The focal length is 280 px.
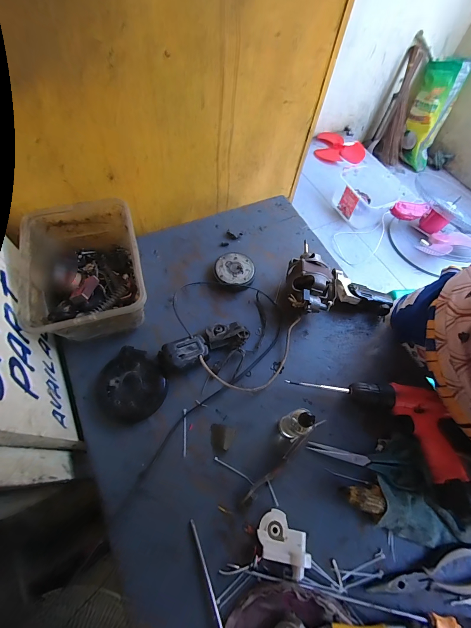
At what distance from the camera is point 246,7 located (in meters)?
0.53

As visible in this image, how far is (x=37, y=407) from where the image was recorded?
41.3 centimetres

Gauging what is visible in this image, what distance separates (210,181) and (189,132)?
17.7 cm

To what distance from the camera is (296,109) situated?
2.614 ft

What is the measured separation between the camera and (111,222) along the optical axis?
613 mm

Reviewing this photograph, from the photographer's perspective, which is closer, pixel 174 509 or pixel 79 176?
pixel 174 509

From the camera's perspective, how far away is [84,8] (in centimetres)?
41.1

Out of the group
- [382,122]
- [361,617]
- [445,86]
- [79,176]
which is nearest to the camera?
[361,617]

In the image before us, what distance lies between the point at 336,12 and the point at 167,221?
63.6 cm

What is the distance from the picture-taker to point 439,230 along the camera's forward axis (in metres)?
1.62

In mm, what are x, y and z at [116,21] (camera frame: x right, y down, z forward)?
(-186, -458, 441)

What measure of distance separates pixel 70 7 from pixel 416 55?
2.45m

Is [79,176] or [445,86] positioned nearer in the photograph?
[79,176]

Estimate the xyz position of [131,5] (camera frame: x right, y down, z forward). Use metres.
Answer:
(-0.161, -0.480, 0.438)

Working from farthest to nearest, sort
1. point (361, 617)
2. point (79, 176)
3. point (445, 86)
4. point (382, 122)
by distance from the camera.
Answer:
point (382, 122)
point (445, 86)
point (79, 176)
point (361, 617)

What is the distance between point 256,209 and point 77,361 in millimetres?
578

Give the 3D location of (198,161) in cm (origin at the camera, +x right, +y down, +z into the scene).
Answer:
(-9.7, -40.0, 73.9)

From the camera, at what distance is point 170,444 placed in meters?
0.50

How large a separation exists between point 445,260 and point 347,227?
0.53 meters

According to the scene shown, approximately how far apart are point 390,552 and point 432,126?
8.685ft

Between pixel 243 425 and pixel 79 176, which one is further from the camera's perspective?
pixel 79 176

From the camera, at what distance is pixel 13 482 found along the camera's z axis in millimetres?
345

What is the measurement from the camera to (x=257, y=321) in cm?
61.2
